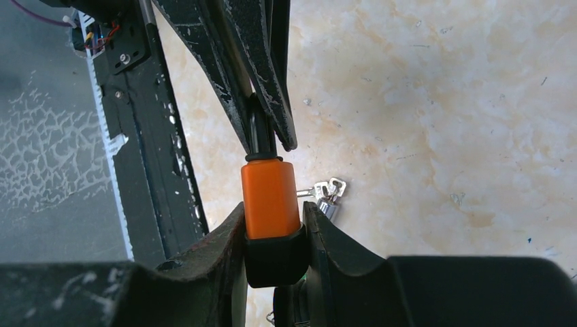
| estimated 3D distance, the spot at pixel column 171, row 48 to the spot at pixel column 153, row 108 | 8.5 cm |
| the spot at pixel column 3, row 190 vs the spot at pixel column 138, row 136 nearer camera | The spot at pixel column 138, row 136 |
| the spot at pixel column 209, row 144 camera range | 36.1 cm |
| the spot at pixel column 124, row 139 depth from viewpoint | 40.6 cm |
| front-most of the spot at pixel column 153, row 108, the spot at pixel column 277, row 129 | The spot at pixel column 277, row 129 |
